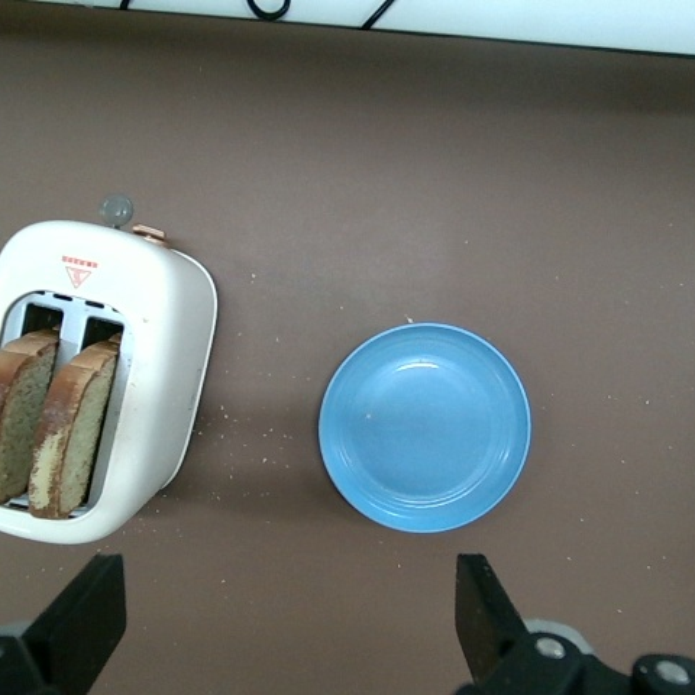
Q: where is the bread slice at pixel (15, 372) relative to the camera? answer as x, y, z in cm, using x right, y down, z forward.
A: [-18.1, 1.1, 32.3]
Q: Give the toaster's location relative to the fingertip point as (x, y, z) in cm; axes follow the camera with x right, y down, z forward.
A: [-15.0, -11.0, 20.7]
